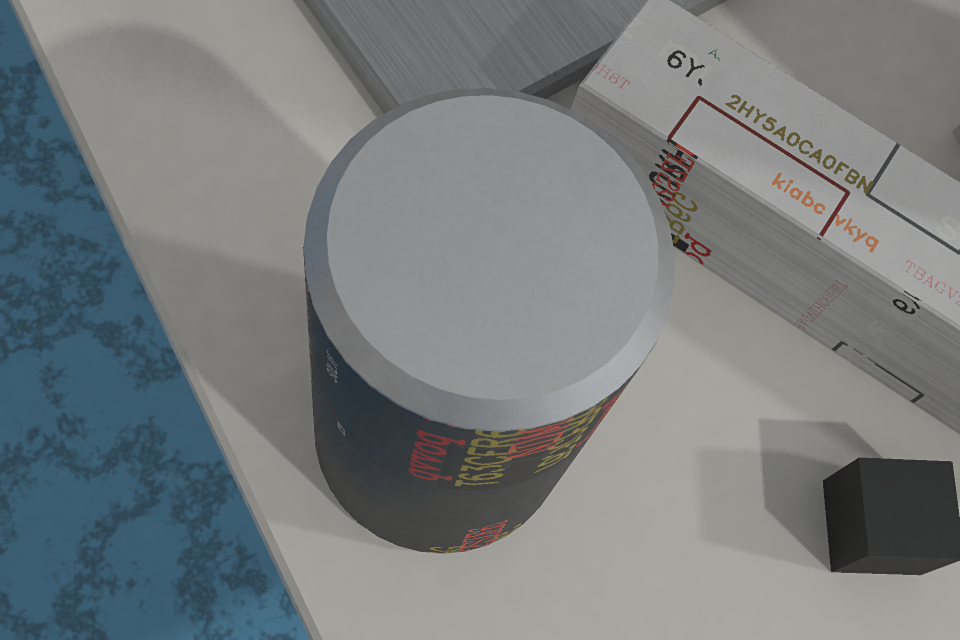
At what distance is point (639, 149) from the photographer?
0.323 meters

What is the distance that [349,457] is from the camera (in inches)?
10.20

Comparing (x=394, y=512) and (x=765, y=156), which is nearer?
(x=394, y=512)

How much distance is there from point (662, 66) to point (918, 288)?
86 mm

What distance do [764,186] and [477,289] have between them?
12.9cm

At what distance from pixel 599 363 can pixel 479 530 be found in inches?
3.64

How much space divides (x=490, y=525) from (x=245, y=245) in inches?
4.35

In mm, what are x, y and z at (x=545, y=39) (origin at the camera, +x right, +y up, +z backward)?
(19, 83, -359)

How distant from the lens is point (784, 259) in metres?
0.324

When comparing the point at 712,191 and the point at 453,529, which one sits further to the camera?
the point at 712,191

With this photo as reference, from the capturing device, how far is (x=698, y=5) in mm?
373

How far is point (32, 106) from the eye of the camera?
105.4cm

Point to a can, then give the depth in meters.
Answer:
(474,309), 0.207 meters

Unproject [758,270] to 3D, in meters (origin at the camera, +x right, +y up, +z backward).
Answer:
(0.077, 0.014, -0.335)

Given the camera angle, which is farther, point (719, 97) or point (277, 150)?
point (277, 150)

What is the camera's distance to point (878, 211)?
0.312m

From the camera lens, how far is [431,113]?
219 mm

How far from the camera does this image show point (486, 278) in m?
0.209
